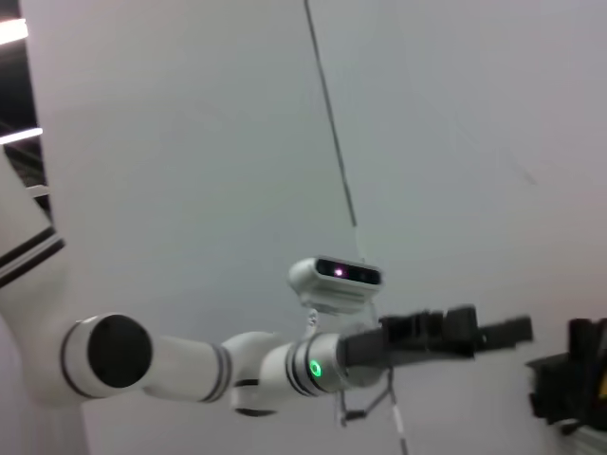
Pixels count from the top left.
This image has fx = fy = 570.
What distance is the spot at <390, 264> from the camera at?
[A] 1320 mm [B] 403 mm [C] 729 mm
C
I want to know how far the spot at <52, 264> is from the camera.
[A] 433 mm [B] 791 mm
A
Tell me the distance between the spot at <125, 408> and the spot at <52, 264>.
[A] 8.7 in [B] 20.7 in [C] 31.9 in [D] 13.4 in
D
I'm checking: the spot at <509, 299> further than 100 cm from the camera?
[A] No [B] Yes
A
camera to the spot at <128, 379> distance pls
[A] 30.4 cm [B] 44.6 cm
B
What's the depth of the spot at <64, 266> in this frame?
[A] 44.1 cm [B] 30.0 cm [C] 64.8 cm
A
